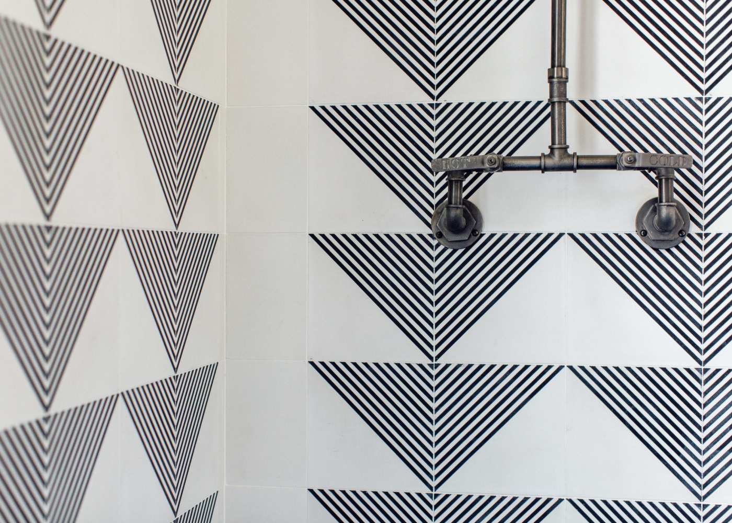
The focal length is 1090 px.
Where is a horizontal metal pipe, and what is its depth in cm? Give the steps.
Position in the image: (561, 163)
Edge pixels: (503, 163), (616, 162)
Size in the image = √((616 - 503)² + (163 - 162)²) = 113 px
True size ≈ 17.0 cm
Depth = focal length × true size / size in the image = 1090 × 17.0 / 113 = 164.0 cm
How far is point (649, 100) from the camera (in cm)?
171.0
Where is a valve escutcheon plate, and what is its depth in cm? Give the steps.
Position in the image: (656, 234)
Edge pixels: (635, 222), (688, 230)
Size in the image = √((688 - 635)² + (230 - 222)²) = 54 px
True size ≈ 8.3 cm
Depth = focal length × true size / size in the image = 1090 × 8.3 / 54 = 167.5 cm
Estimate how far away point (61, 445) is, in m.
1.372
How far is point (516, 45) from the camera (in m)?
1.740
